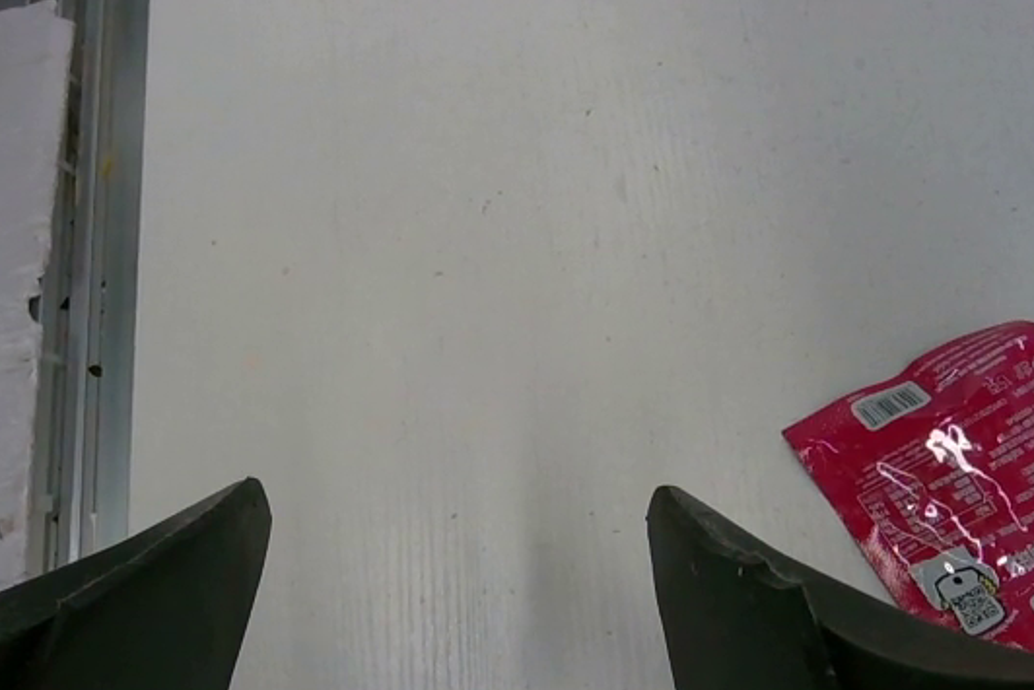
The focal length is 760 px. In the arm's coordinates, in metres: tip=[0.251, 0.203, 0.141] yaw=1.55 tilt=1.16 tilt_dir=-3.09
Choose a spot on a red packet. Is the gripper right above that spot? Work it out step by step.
Red packet: pixel (966, 481)
Spot straight below the gripper: (526, 558)
Offset right in the picture ~ 0.144 m
Offset up in the picture ~ 0.022 m
Picture right, in the arm's axes = (cos(yaw), sin(yaw)) = (cos(1.55), sin(1.55)) = (0.021, 1.000)
Picture up, in the arm's axes = (-sin(yaw), cos(yaw)) = (-1.000, 0.021)
Move = offset right * picture right + offset up * picture up = 0.144 * (0.021, 1.000) + 0.022 * (-1.000, 0.021) = (-0.019, 0.144) m
Target = tip + move = (0.251, 0.203) + (-0.019, 0.144) = (0.232, 0.347) m
Length of the move = sqrt((-0.019)**2 + 0.144**2) = 0.145 m
Lined up (within 0.02 m)? 0.145 >= 0.02, so no
